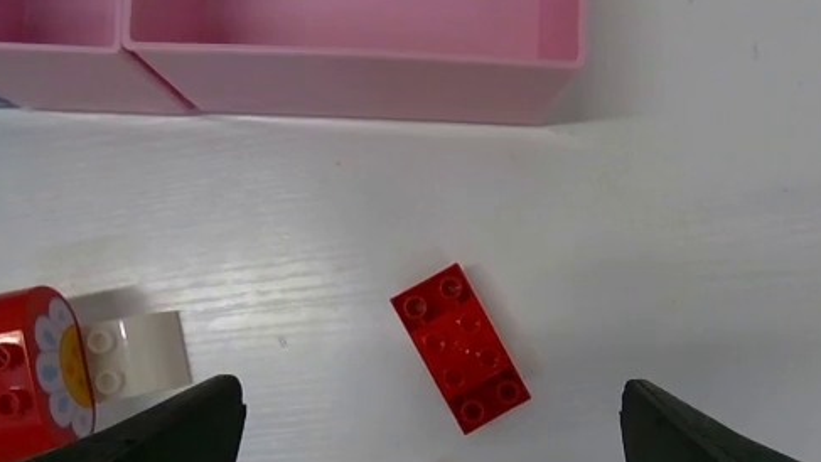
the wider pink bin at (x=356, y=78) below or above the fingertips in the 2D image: above
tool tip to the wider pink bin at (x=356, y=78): 13.4 cm
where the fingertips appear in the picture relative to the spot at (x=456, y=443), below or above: above
